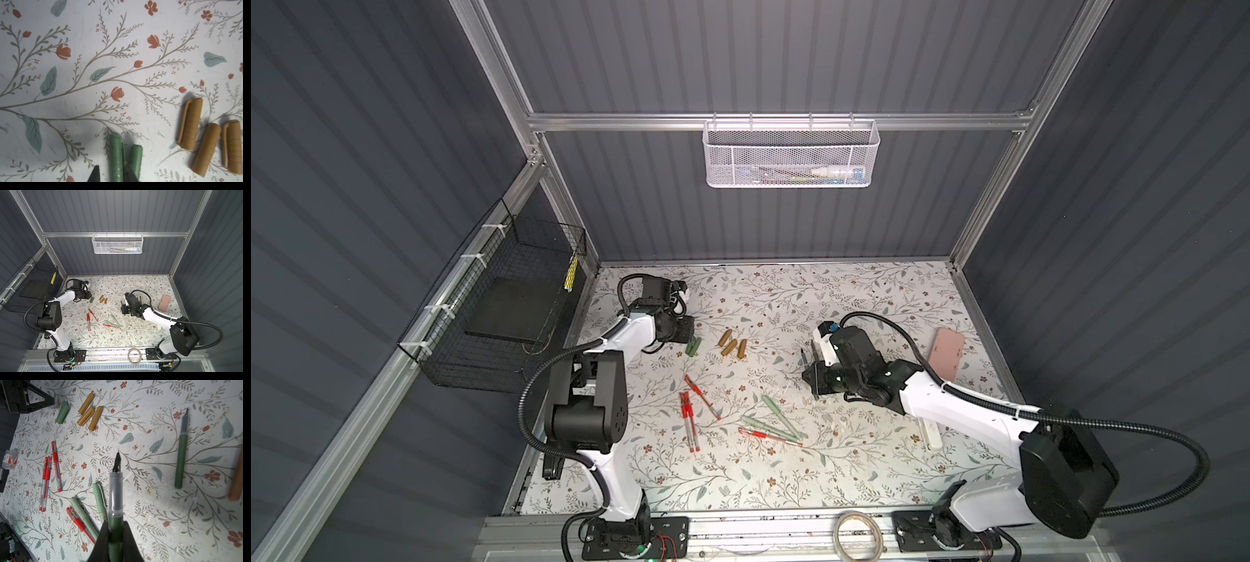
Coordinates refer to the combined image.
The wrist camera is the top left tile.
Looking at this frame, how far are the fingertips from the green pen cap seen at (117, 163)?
2.5 cm in a straight line.
